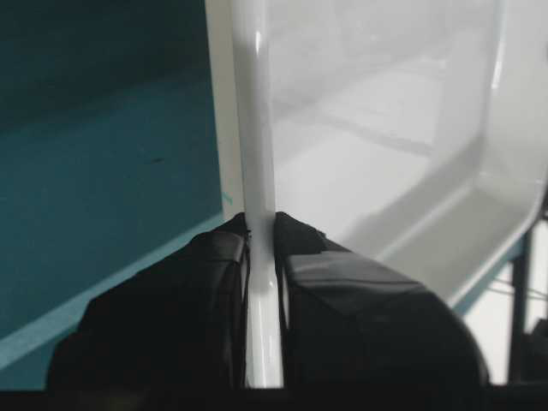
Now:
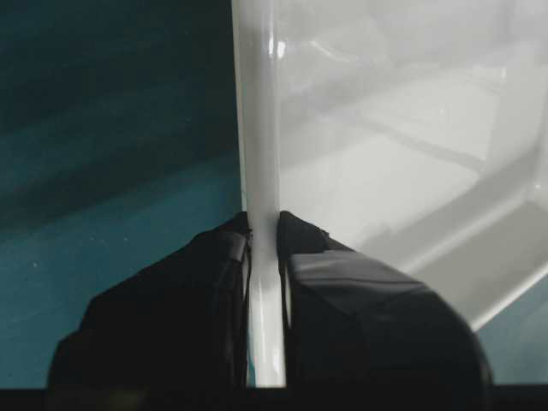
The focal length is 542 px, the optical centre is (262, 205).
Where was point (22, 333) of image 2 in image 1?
out of view
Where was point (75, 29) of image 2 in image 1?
out of view
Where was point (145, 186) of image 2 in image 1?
out of view
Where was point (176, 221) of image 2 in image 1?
[26, 182]
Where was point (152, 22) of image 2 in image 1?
out of view
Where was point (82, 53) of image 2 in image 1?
out of view
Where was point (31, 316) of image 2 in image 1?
out of view
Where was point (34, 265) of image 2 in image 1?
out of view
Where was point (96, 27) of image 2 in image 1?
out of view
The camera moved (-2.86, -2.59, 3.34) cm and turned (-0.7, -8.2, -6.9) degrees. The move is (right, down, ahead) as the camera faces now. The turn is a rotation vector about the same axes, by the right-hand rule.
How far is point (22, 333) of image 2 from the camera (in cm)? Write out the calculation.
Match in image 1: out of view, so can't triangulate
Depth: about 16.6 cm
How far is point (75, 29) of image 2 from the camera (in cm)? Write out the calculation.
Match in image 1: out of view, so can't triangulate
Depth: about 14.0 cm
